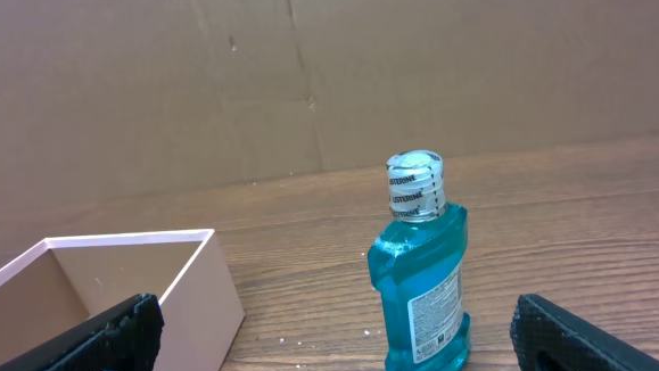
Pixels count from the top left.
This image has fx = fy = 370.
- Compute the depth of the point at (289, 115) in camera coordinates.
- 60.3 cm.
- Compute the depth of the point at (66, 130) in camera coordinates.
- 64.9 cm.
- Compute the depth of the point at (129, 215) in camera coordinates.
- 62.7 cm.
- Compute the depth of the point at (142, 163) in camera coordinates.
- 66.6 cm.
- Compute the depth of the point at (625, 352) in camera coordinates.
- 6.3 cm.
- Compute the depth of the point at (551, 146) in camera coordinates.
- 58.1 cm.
